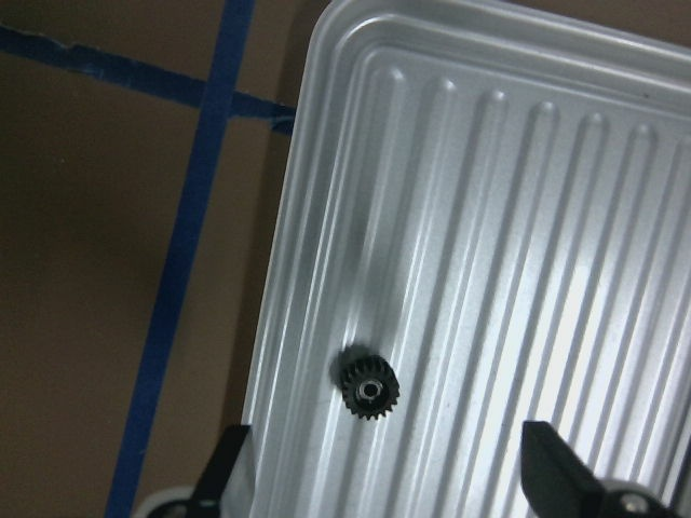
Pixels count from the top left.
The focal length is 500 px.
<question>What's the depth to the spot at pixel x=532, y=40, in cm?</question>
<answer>It's about 17.8 centimetres away.</answer>
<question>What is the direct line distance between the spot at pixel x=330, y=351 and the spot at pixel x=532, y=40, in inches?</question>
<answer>It comes to 5.3 inches.</answer>
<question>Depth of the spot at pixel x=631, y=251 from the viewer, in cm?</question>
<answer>About 19.4 centimetres from the camera.</answer>
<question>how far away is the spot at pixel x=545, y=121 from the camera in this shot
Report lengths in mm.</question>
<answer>I'd say 184 millimetres.</answer>
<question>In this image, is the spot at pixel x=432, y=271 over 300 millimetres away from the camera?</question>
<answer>no</answer>
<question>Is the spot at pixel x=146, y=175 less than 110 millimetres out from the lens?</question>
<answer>no</answer>
